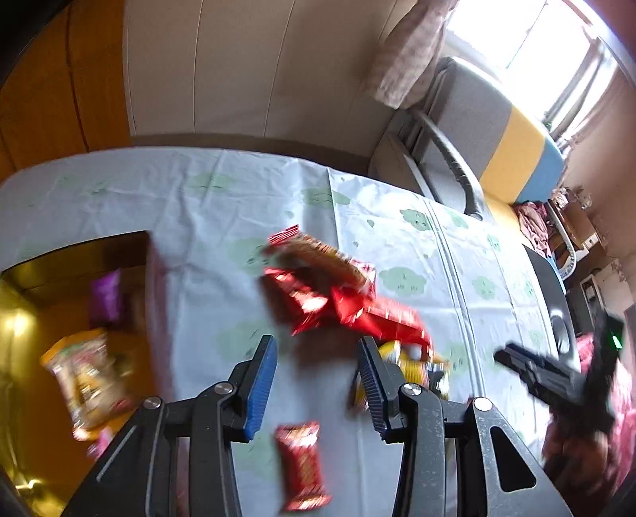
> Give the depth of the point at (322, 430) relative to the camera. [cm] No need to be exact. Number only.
19
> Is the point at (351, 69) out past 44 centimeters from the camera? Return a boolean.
true
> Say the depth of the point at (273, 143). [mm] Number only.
1160
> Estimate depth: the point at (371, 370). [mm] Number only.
88
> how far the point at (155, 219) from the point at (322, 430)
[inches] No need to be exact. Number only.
11
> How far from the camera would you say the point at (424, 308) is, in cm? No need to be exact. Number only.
28
